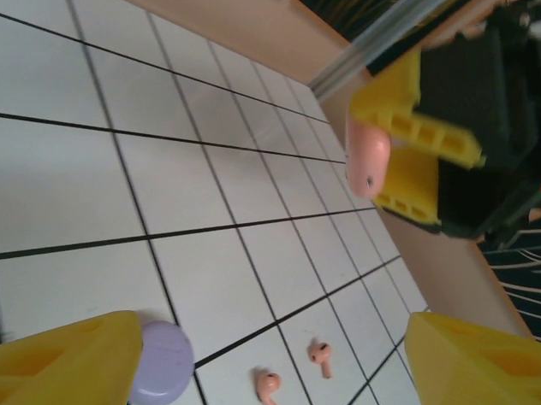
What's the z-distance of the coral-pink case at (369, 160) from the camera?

It's 7.0 inches away.

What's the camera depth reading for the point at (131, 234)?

The point at (131, 234) sits about 9.9 inches away.

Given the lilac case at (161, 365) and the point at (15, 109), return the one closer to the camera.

The lilac case at (161, 365) is nearer the lens.

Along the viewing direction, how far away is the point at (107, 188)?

That's 10.1 inches.

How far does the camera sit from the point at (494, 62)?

Somewhere near 5.6 inches.

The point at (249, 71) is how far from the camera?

Its depth is about 21.6 inches.

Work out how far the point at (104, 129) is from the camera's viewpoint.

11.1 inches, roughly.

